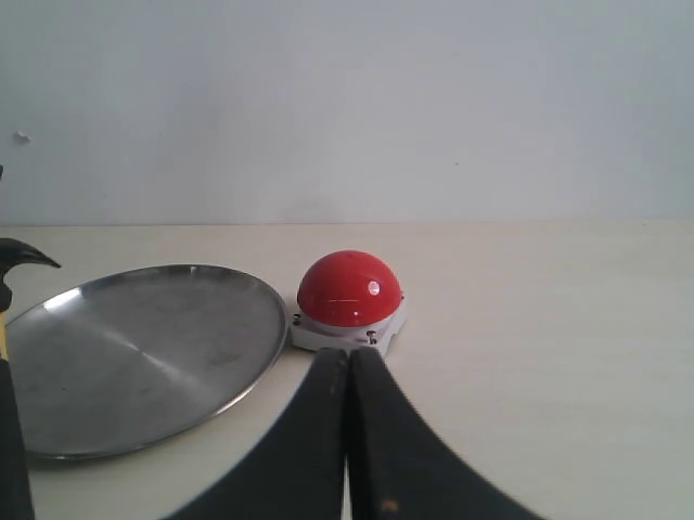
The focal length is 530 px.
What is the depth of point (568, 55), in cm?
60.6
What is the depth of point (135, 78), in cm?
65.4
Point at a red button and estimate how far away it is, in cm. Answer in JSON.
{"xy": [348, 289], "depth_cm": 45.1}
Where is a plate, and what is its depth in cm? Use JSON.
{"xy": [133, 356], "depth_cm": 47.8}
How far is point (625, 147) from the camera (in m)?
0.65
